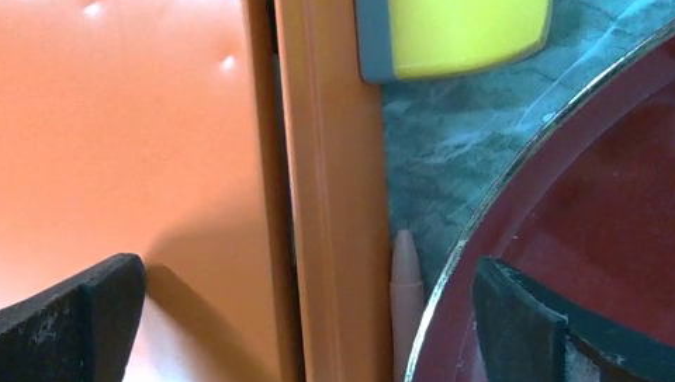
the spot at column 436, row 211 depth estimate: 19.3 cm
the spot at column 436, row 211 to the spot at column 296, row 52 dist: 7.8 cm
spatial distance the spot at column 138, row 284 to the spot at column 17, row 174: 4.3 cm
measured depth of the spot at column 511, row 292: 11.7 cm
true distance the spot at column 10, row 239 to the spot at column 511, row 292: 12.2 cm
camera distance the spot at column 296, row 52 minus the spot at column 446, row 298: -3.9 cm
